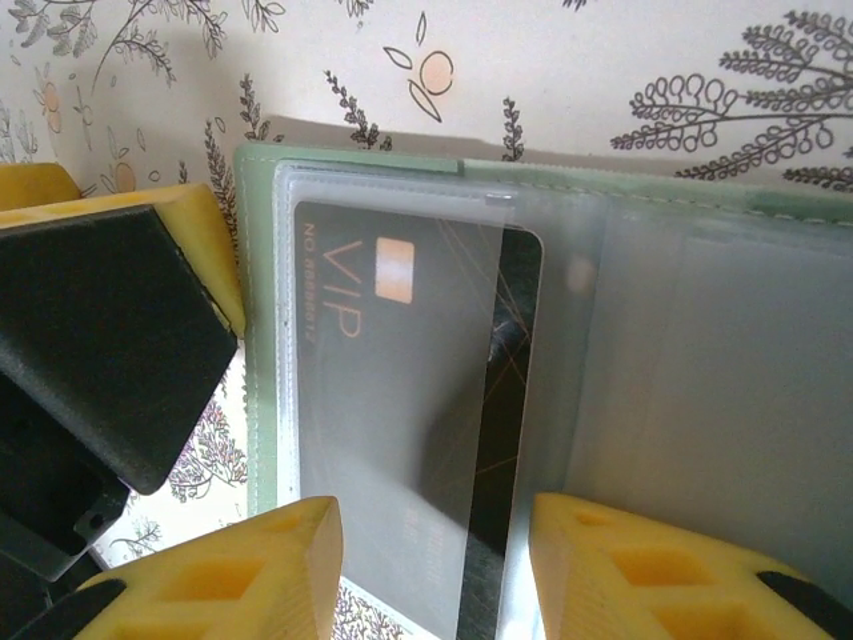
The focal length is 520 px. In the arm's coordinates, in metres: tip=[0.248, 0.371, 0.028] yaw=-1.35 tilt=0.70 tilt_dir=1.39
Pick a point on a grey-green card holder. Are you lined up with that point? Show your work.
Grey-green card holder: at (260, 307)
Spot straight below the gripper: (475, 489)
Error right in the picture: about -0.061 m
Error up in the picture: about 0.032 m
Picture right, in the arm's axes = (cos(yaw), sin(yaw)) = (cos(-1.35), sin(-1.35)) = (0.219, -0.976)
Picture up, in the arm's axes = (-sin(yaw), cos(yaw)) = (0.976, 0.219)
Move = error right * picture right + error up * picture up = -0.061 * (0.219, -0.976) + 0.032 * (0.976, 0.219) = (0.018, 0.067) m
New position = tip + move = (0.248, 0.371) + (0.018, 0.067) = (0.266, 0.438) m
Distance to move = sqrt(0.018^2 + 0.067^2) = 0.069 m
Lined up (within 0.02 m)? 0.069 >= 0.02, so no
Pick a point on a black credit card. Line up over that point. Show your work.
Black credit card: at (400, 387)
Spot straight below the gripper: (475, 489)
Error right in the picture: about -0.017 m
Error up in the picture: about 0.018 m
Picture right, in the arm's axes = (cos(yaw), sin(yaw)) = (cos(-1.35), sin(-1.35)) = (0.219, -0.976)
Picture up, in the arm's axes = (-sin(yaw), cos(yaw)) = (0.976, 0.219)
Move = error right * picture right + error up * picture up = -0.017 * (0.219, -0.976) + 0.018 * (0.976, 0.219) = (0.014, 0.021) m
New position = tip + move = (0.248, 0.371) + (0.014, 0.021) = (0.262, 0.392) m
Distance to move = sqrt(0.014^2 + 0.021^2) = 0.025 m
Lined up already (within 0.02 m)? 0.025 >= 0.02, so no
